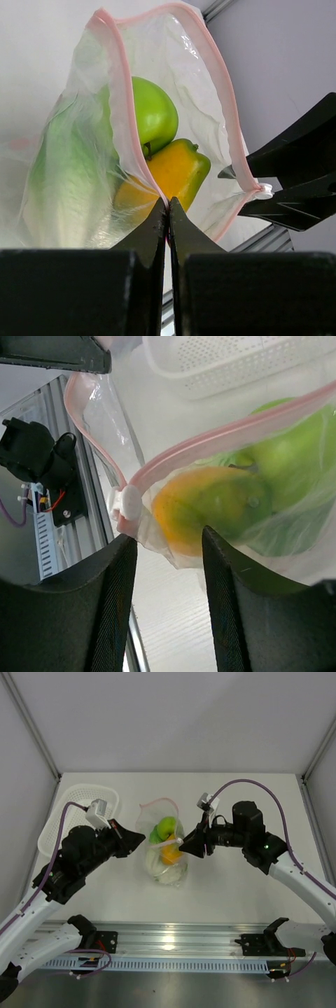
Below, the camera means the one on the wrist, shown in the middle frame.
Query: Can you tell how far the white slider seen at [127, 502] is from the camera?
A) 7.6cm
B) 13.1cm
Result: B)
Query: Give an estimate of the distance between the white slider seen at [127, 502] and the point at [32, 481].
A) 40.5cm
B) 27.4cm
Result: A)
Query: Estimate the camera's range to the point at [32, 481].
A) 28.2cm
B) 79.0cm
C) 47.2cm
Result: C)
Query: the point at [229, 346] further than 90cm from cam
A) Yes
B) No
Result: B)
